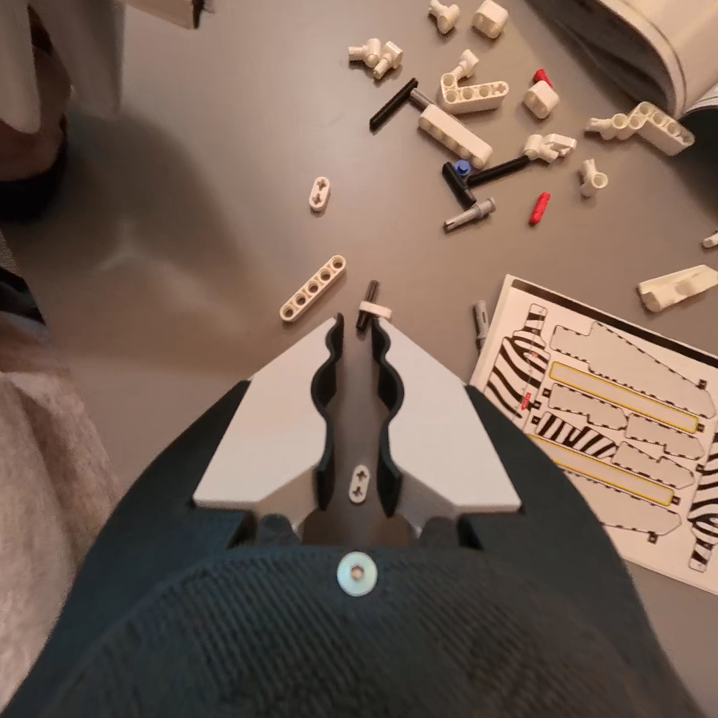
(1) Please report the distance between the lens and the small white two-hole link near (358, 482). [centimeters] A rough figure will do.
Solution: Around 15 centimeters.
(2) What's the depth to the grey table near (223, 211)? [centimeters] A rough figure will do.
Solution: Around 16 centimeters.
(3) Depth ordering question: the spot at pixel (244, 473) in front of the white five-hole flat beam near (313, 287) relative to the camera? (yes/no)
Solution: Yes.
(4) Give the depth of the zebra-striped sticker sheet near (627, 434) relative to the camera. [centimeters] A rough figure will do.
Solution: Around 15 centimeters.
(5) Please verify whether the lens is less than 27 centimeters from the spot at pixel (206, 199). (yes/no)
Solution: Yes.
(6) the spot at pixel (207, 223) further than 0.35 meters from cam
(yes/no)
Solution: No.
